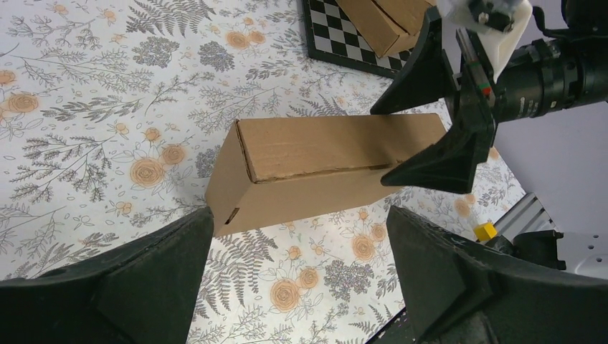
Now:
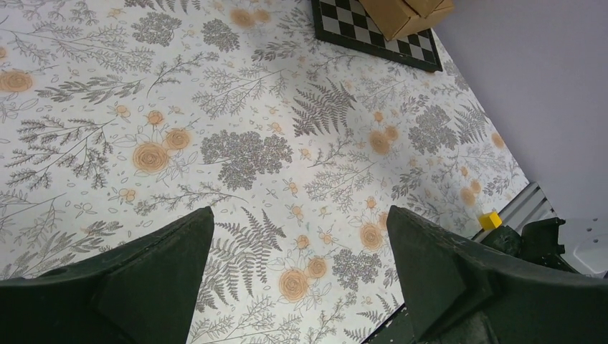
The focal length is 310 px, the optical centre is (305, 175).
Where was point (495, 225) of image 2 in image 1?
[490, 236]
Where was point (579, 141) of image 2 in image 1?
[573, 151]
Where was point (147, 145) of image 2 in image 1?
[144, 160]
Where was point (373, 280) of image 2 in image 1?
[365, 291]
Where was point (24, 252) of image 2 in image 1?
[24, 262]
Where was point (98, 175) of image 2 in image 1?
[97, 189]
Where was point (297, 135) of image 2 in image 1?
hidden
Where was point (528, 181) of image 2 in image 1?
[525, 192]
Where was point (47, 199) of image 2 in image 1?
[48, 212]
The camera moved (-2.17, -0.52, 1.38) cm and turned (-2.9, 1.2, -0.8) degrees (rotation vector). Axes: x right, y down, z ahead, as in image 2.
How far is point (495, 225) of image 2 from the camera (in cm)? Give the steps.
Match in image 1: (490, 236)
Lens distortion: small
Without the rotation = (490, 236) rotated by (2.9, -1.2, 0.8) degrees = (479, 222)
Disparity in x = 479 - 495 = -16 px
Pixels from centre = 479 - 305 = 174 px
Depth = (focal length · move right - pixels from centre · move ahead) / disparity = (310 · (-2.17) - 174 · 1.38) / (-16) = (-672.7 - 240.12) / (-16) = -912.82 / (-16) = 57.1 cm
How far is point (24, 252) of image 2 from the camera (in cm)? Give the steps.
Match in image 1: (24, 262)
Lens distortion: small
Without the rotation = (24, 262) rotated by (2.9, -1.2, 0.8) degrees = (15, 243)
Disparity in x = 15 - 24 = -9 px, too small to triangulate
Depth by eye ≈ 29.3 cm
